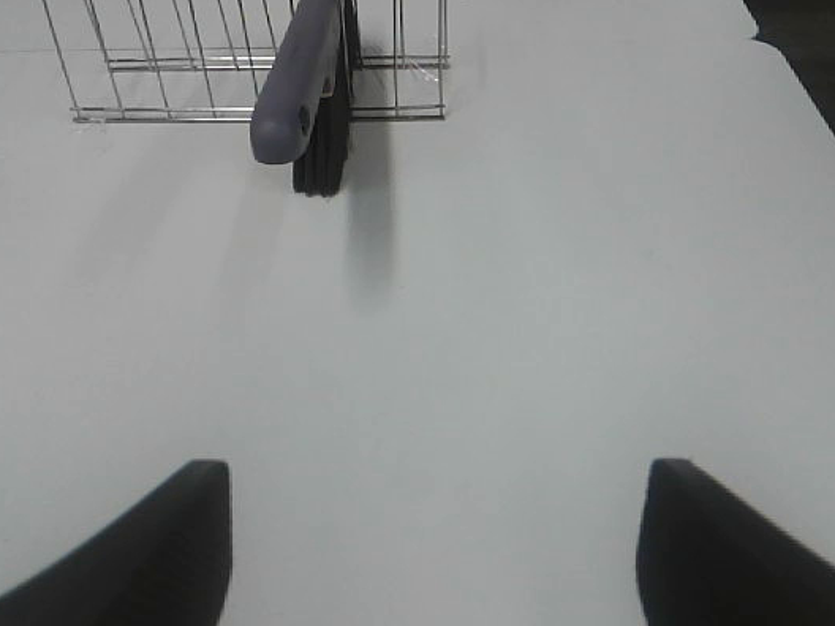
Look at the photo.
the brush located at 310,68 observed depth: 452 millimeters
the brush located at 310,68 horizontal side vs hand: Left
